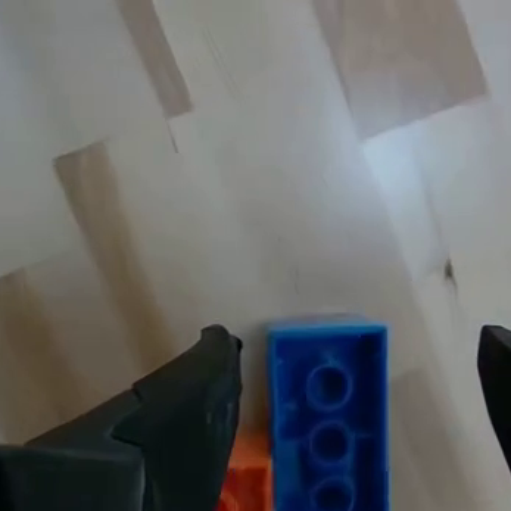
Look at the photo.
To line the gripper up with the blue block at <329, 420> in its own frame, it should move 6 mm to the left and 27 mm down.
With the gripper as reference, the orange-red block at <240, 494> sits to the left.
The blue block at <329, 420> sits 30 mm from the gripper's fingertips.
